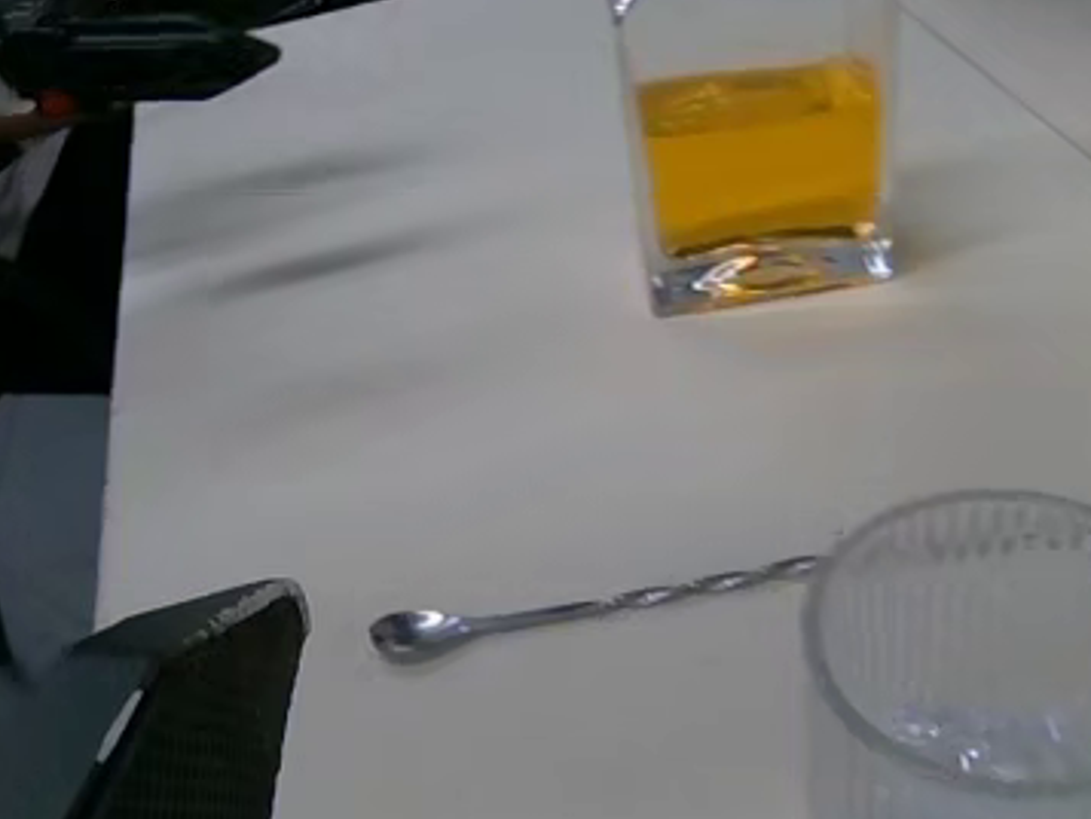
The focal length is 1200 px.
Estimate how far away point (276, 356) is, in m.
0.451
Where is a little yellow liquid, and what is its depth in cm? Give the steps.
Location: (759, 154)
Edge pixels: (649, 171), (877, 143)
Apparent size = √((877 − 649)² + (171 − 143)²) = 230 px
Physical size ≈ 7.8 cm
Distance from the camera = focal length × physical size ÷ apparent size = 1200 × 7.8 ÷ 230 = 40.7 cm
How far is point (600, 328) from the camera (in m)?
0.441
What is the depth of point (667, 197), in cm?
41.1
